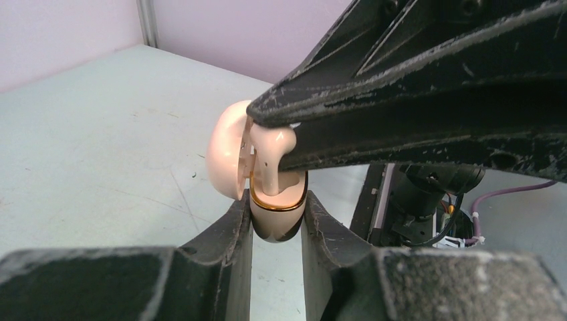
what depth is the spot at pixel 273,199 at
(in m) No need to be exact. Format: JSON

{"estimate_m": 0.10}

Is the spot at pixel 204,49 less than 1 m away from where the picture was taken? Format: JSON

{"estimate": true}

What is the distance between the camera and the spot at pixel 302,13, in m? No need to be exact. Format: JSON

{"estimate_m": 0.64}

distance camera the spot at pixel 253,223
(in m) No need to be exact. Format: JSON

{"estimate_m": 0.12}

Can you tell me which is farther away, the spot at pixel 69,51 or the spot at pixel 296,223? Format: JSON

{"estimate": "spot at pixel 69,51"}

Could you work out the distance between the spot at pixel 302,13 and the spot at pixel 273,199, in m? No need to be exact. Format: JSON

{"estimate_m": 0.64}

